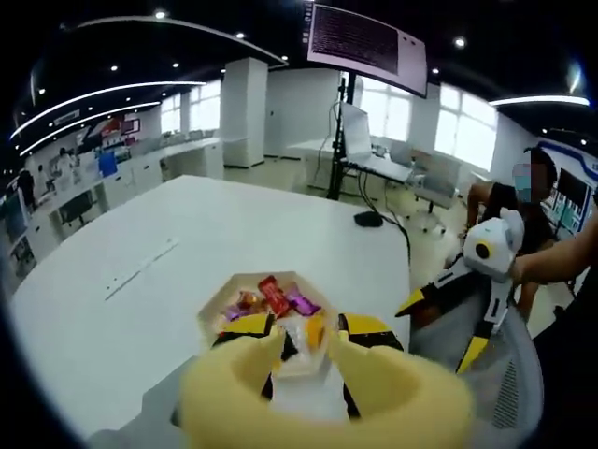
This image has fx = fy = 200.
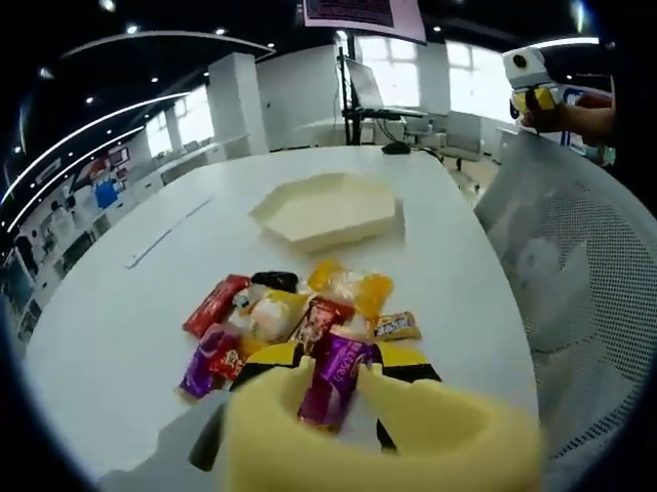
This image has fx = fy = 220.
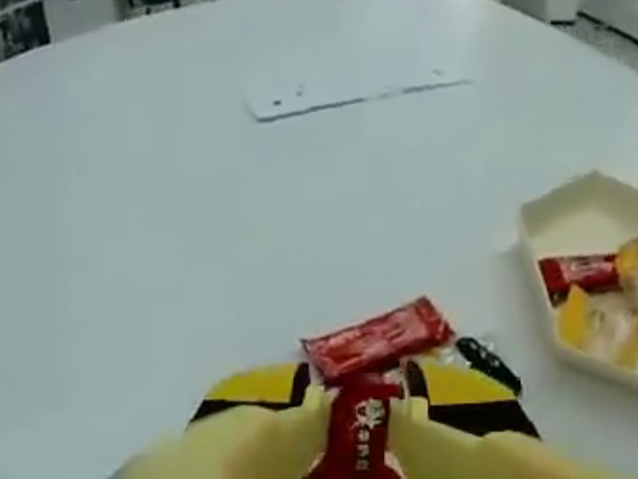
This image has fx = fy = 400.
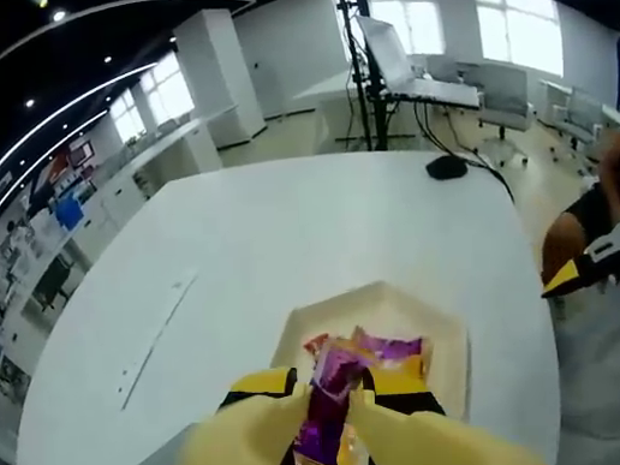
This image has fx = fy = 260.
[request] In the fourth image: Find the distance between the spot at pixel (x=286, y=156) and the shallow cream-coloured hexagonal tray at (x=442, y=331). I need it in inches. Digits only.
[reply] 111.5
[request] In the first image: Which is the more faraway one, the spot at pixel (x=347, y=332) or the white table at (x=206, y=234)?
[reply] white table at (x=206, y=234)
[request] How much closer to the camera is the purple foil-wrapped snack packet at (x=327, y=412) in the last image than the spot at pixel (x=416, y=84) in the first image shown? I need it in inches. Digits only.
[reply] 19.8
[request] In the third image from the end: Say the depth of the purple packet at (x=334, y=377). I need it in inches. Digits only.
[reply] 4.6
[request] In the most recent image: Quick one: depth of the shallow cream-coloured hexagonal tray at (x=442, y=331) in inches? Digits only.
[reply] 8.9
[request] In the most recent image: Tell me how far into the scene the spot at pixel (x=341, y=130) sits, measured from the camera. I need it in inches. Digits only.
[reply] 85.1
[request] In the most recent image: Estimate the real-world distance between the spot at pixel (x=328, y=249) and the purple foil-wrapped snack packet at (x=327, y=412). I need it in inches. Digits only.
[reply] 11.8
